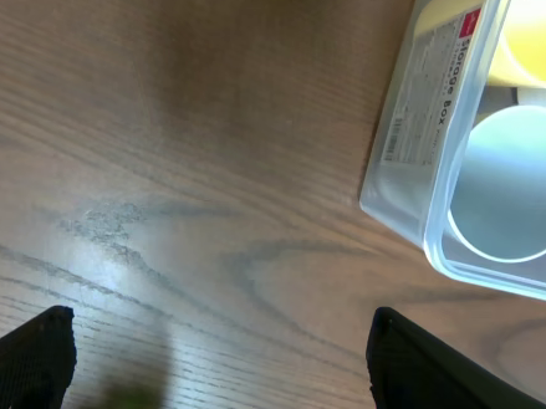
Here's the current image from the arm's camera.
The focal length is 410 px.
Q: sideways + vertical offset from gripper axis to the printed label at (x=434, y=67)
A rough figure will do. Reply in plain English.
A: 11 centimeters right and 4 centimeters up.
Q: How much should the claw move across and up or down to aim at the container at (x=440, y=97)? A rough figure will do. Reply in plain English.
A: Adjust 11 centimeters right and 3 centimeters up.
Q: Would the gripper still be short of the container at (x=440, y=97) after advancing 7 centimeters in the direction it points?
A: Yes.
